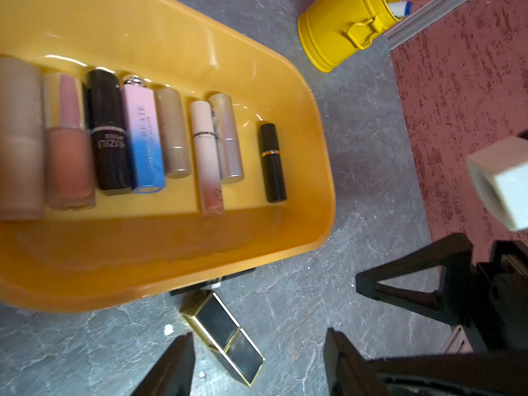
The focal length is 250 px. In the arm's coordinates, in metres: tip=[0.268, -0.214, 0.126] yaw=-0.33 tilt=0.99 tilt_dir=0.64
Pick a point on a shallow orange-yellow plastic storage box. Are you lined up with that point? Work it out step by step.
Shallow orange-yellow plastic storage box: pixel (138, 247)
Going straight down, the gripper lands at: (155, 317)
Gap right in the image: about -0.018 m
Gap up in the image: about 0.044 m
Image right, in the arm's axes = (cos(yaw), sin(yaw)) = (cos(-0.33), sin(-0.33)) = (0.946, -0.324)
Image up, in the arm's axes = (-sin(yaw), cos(yaw)) = (0.324, 0.946)
Move = gap right * image right + gap up * image up = -0.018 * (0.946, -0.324) + 0.044 * (0.324, 0.946) = (-0.003, 0.047) m
Target = tip + move = (0.268, -0.214) + (-0.003, 0.047) = (0.265, -0.167) m
Length of the move = sqrt((-0.003)^2 + 0.047^2) = 0.047 m
Lined up (within 0.02 m)? 0.047 >= 0.02, so no
